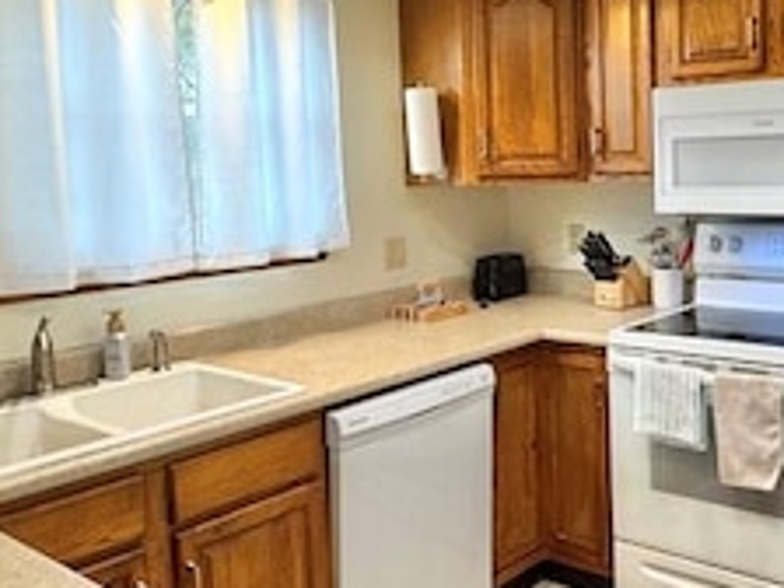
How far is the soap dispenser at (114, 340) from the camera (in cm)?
240.6
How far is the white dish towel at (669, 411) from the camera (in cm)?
253.9
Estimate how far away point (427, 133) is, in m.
3.20
